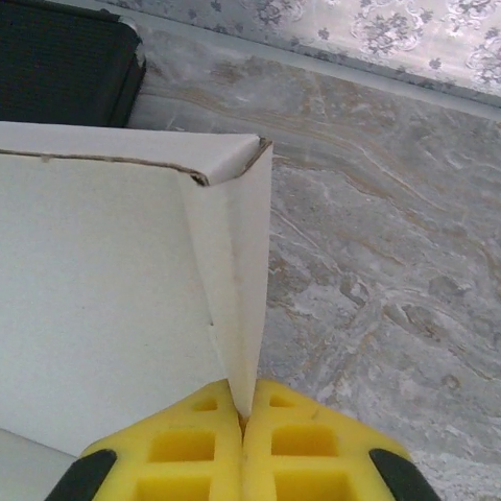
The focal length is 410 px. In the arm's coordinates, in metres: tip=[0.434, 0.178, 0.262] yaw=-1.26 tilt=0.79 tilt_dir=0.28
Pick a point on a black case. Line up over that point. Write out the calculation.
Black case: pixel (38, 62)
Going straight down, the gripper lands at: (233, 402)
Error right in the image ≈ -0.159 m
Error up in the image ≈ 0.265 m
Image right, in the arm's axes = (cos(yaw), sin(yaw)) = (cos(-1.26), sin(-1.26)) = (0.306, -0.952)
Image up, in the arm's axes = (-sin(yaw), cos(yaw)) = (0.952, 0.306)
Move = error right × image right + error up × image up = -0.159 × (0.306, -0.952) + 0.265 × (0.952, 0.306) = (0.204, 0.232) m
Target = tip + move = (0.434, 0.178) + (0.204, 0.232) = (0.638, 0.410) m
Length of the move = √(0.204² + 0.232²) = 0.309 m
Lined up before the move (within 0.02 m)? 0.309 ≥ 0.02, so no
